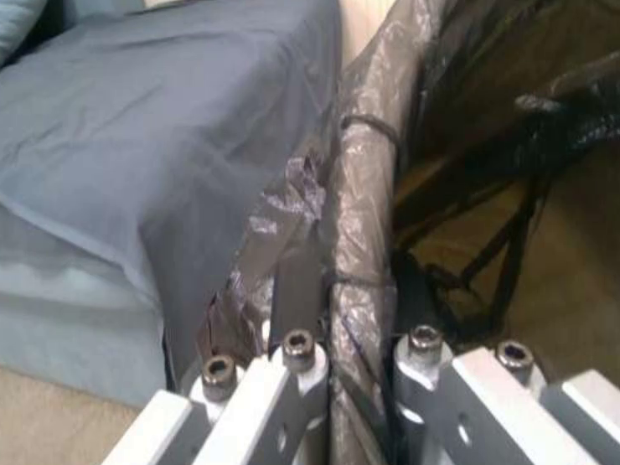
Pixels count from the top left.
The estimated depth of point (86, 278) from the camera is 43.2 cm.
Measured point to point, point (77, 103) and point (121, 259) are 31.5 cm apart.
Point (89, 455) has a depth from the camera of 56.1 cm.
The estimated depth of point (406, 111) from the camera is 12.9 cm.
Along the camera's viewing axis, point (77, 103) is 60.2 cm out.
Of point (3, 407) and point (121, 259), the lower depth value goes to point (121, 259).
From the lens, point (74, 73) is about 75.2 cm away.
The actual distance between point (74, 73) and point (89, 455) is close to 50.8 cm.
